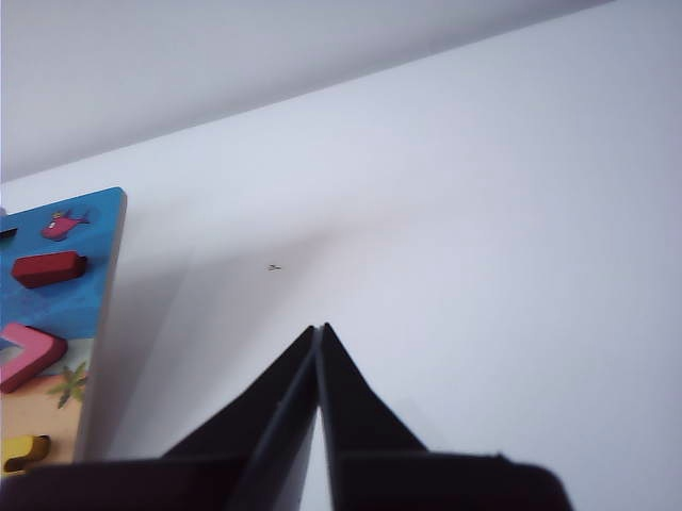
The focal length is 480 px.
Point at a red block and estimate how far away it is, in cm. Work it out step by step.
Pixel: (48, 268)
Endpoints: (47, 253), (51, 283)
Size in the image = √((51 - 47)² + (283 - 253)²) = 30 px
True size ≈ 1.6 cm
Depth = focal length · true size / size in the image = 480 · 1.6 / 30 = 25.6 cm
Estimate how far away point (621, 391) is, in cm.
18.4
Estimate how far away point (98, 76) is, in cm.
53.8
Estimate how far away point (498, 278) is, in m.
0.245
